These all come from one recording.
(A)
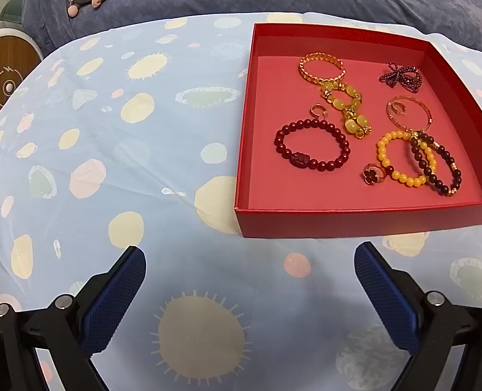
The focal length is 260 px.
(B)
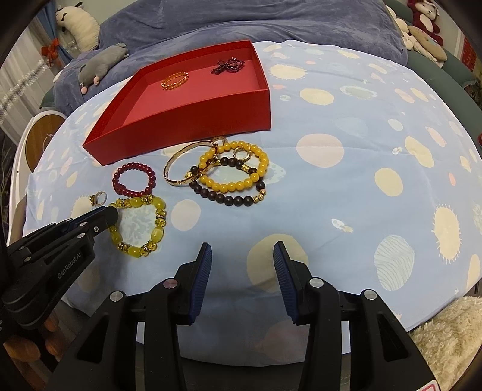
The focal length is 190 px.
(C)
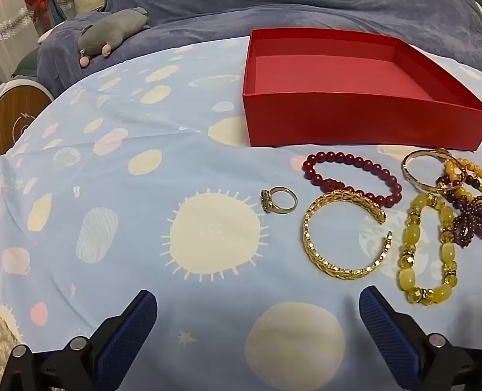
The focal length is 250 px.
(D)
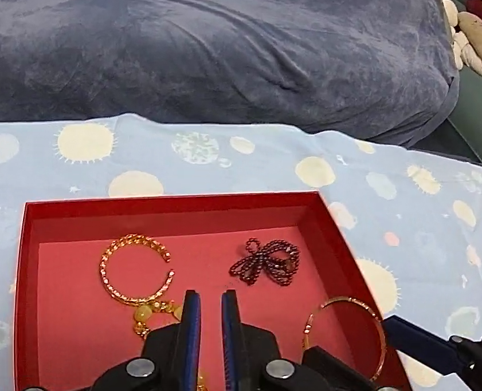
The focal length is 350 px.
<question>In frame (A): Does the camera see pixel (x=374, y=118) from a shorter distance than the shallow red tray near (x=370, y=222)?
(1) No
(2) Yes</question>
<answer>1</answer>
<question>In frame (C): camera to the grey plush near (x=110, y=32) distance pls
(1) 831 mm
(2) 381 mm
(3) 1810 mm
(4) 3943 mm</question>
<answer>1</answer>
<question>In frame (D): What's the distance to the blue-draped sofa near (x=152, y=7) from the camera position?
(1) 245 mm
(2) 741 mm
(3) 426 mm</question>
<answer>2</answer>
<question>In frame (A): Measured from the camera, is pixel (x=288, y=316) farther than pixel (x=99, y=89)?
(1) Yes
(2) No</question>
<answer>2</answer>
